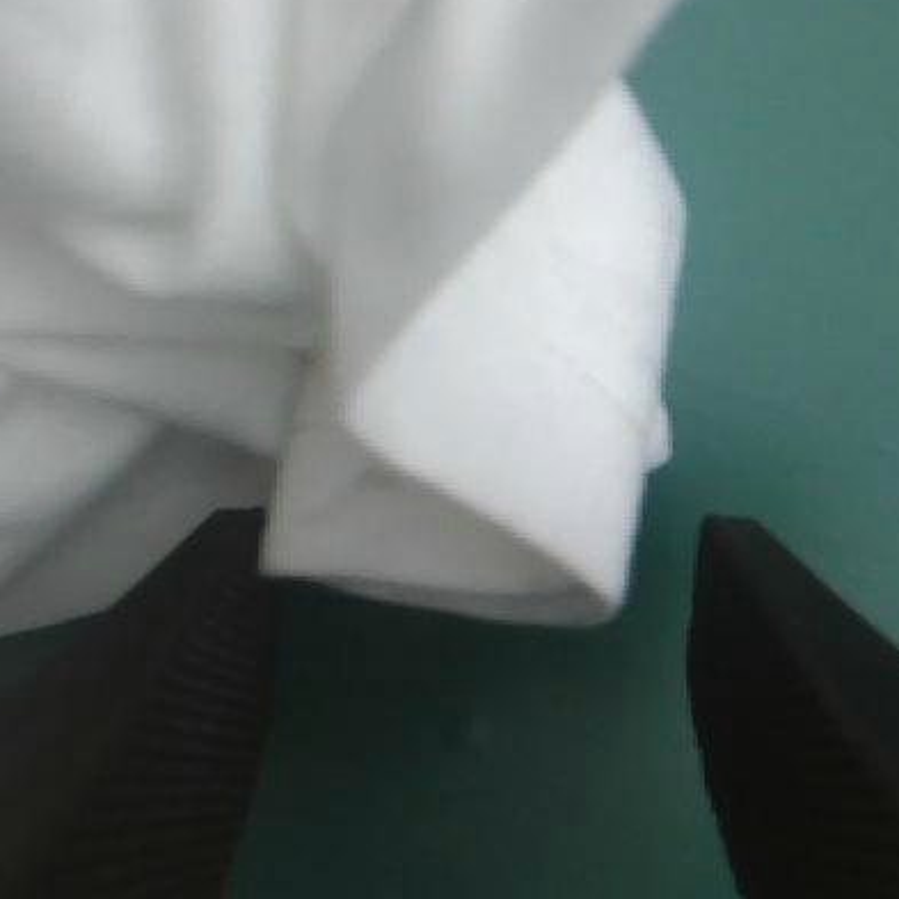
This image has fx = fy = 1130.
Where does the fabric located at x=204, y=165 lie vertically with respect to the gripper's line of approach, according to the wrist camera? In m, please. Count up as positive.
=> 0.054
Would lining up on the fabric located at x=204, y=165 mean heading right? Write 1 for yes and 0 for no.
=> 0
Can you tell how far the fabric located at x=204, y=165 is from the camera? In m, please.
=> 0.081
